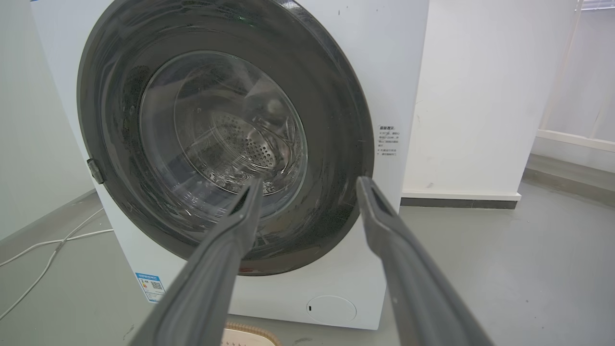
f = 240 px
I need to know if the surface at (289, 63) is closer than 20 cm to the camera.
nope

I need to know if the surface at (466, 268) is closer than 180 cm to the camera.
yep

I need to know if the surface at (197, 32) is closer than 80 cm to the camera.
yep

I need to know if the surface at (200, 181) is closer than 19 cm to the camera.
nope

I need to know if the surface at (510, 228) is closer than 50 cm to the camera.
nope

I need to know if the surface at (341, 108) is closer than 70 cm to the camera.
yep

